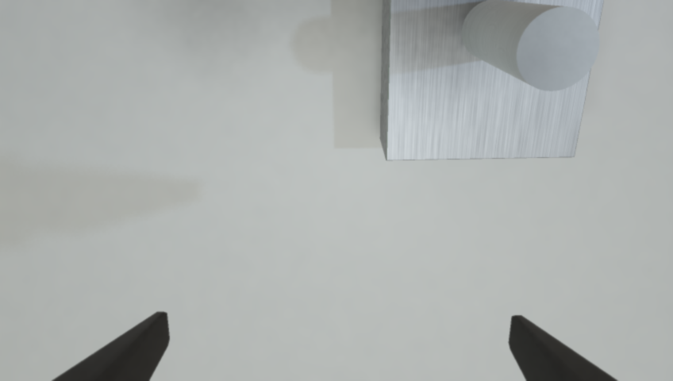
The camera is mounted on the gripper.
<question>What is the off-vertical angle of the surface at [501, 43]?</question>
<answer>0°</answer>
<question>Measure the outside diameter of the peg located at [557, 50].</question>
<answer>2.5 centimeters</answer>
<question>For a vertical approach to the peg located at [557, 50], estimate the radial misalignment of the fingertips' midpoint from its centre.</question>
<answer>9.1 centimeters</answer>
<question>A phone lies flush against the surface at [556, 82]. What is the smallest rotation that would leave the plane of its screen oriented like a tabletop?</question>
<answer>0°</answer>
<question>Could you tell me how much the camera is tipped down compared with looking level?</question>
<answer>67°</answer>
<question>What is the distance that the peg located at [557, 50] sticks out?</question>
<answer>6.9 centimeters</answer>
